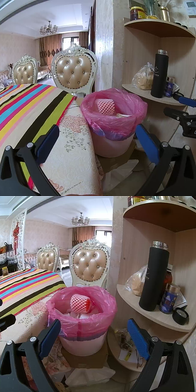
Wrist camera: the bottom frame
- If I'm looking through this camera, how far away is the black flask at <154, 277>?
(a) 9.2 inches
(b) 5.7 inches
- a
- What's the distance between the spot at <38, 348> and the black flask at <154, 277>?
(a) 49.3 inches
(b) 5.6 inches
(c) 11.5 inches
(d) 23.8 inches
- c
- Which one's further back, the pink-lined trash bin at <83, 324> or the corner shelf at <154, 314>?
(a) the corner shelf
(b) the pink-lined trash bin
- a
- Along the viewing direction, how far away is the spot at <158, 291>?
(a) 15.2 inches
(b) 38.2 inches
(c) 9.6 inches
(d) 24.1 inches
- c
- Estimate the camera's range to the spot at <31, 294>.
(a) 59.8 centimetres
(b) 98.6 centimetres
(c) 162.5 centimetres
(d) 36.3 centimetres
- d
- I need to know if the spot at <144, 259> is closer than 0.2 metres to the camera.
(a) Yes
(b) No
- b
